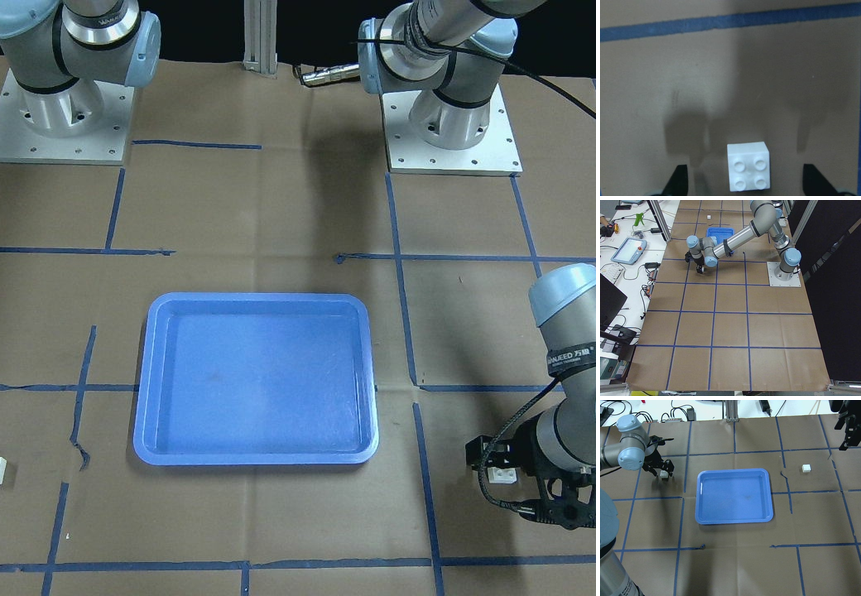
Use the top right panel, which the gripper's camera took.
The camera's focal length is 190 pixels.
From the wrist cam's point of view, where is the block located at (747, 163) relative to the gripper's aim, horizontally and vertically, in cm? Leave out the unit. Count right and up as positive.
(0.1, 0.6)
I'd like the distance from the camera to the block located at (747, 163). Give it in cm. Leave out the unit.
15.3
